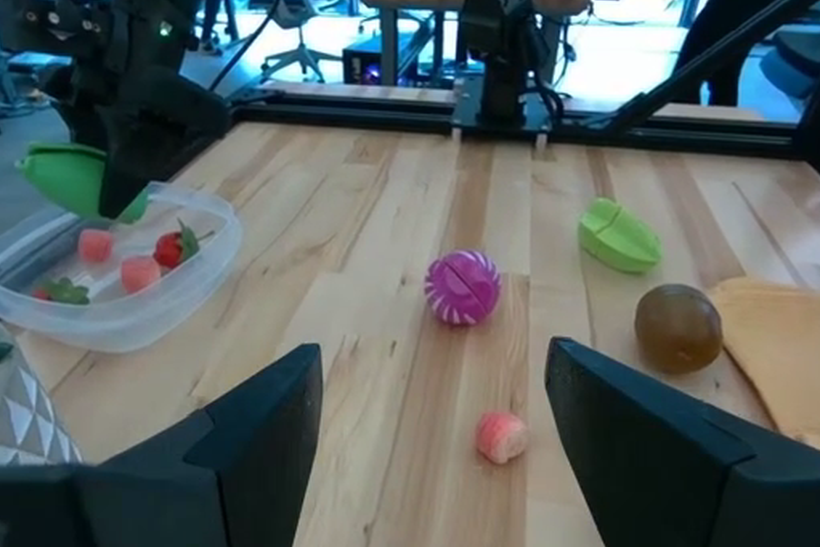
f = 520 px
- gripper pushed 44 centimetres where it points... still short of the striped ball at (462, 278)? Yes or no?
- No.
- Estimate the left/right move needed to align the gripper with the striped ball at (462, 278).
- Right 4.5 centimetres.
